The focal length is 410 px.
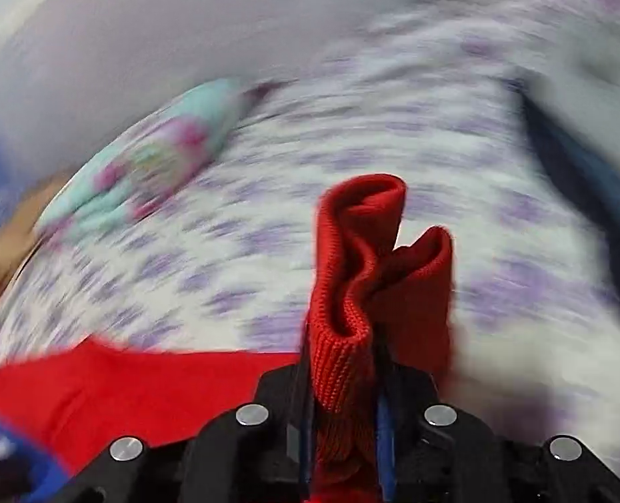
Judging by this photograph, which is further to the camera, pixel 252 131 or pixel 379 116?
pixel 252 131

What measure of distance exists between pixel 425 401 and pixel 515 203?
0.27 m

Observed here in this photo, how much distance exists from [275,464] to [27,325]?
0.64 meters

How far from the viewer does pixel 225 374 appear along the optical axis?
0.25 metres

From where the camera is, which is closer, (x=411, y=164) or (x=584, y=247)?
(x=584, y=247)

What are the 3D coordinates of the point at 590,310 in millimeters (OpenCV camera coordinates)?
(156, 35, 190)

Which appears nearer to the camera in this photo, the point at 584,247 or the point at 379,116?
the point at 584,247

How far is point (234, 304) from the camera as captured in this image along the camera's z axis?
1.171 ft

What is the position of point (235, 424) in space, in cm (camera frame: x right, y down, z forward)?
(-1.6, 3.5, 7.8)

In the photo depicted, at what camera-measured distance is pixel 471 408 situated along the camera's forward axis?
18.3 cm

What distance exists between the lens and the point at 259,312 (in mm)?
329

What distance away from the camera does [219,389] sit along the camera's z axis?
9.64 inches

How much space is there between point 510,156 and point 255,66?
740 millimetres

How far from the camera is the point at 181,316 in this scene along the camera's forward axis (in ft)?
1.25

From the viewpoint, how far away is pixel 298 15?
2.648 feet

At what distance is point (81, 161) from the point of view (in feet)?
3.70

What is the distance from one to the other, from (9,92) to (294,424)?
1.43 meters
